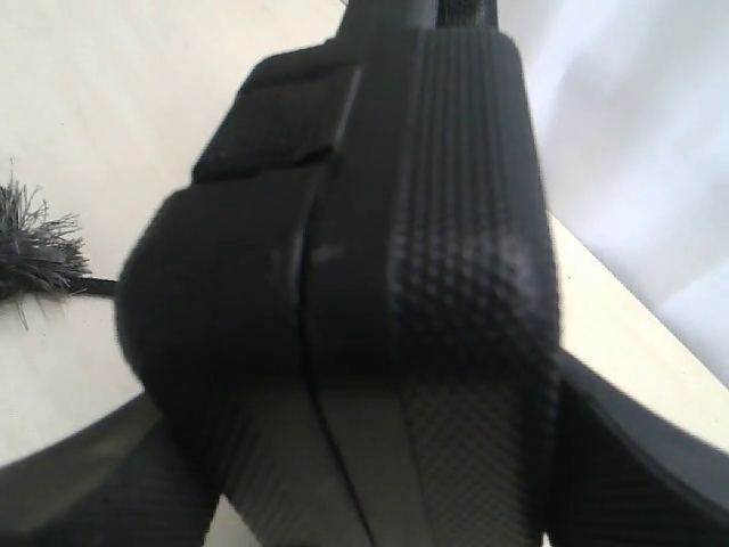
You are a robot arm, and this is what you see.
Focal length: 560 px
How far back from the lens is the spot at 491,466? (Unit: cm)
8.1 cm.
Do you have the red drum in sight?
No.
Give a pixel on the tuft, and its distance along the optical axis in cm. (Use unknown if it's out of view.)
35,245, 25.1 cm
